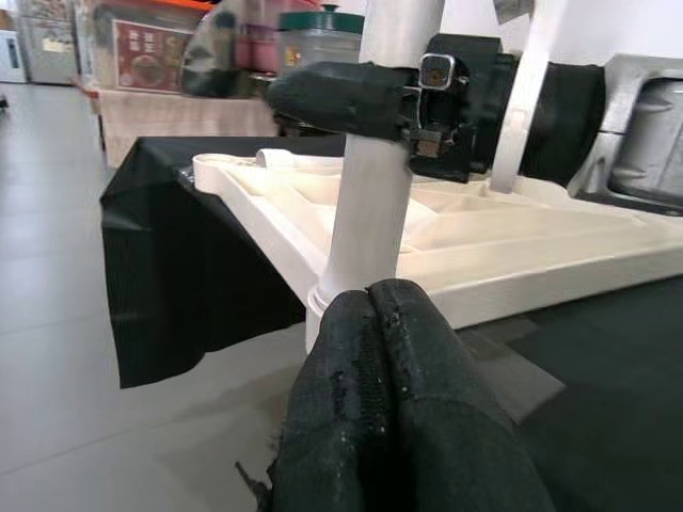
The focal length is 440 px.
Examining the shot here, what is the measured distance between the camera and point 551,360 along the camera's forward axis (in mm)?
276

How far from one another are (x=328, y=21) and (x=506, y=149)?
108.0 centimetres

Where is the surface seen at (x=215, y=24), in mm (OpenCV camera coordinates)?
(-381, -680, 1262)

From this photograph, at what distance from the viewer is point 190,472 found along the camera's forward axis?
0.872 metres

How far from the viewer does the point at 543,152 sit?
17.7 cm

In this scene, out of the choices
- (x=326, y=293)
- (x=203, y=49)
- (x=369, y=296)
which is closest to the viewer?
(x=369, y=296)

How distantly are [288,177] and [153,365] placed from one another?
0.594 m

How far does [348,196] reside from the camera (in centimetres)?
22.2

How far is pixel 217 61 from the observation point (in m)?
1.296

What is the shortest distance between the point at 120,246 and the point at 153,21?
754 millimetres

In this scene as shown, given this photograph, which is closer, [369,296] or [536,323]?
[369,296]

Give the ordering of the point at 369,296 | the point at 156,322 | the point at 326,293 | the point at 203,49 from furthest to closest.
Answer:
the point at 203,49
the point at 156,322
the point at 326,293
the point at 369,296

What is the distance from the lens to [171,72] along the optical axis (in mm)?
1229

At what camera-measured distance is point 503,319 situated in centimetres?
27.7

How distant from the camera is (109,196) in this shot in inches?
28.36

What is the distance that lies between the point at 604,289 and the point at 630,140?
0.743 ft

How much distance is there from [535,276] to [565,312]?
5.8 centimetres

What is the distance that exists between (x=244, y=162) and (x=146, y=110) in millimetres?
878

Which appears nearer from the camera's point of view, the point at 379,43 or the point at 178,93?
the point at 379,43

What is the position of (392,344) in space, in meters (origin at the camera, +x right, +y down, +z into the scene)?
(0.008, 0.014, 0.071)

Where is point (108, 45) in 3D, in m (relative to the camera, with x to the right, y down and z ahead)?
(-0.637, -0.567, 1.157)

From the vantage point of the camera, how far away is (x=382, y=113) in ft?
0.578

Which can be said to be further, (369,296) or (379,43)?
(379,43)
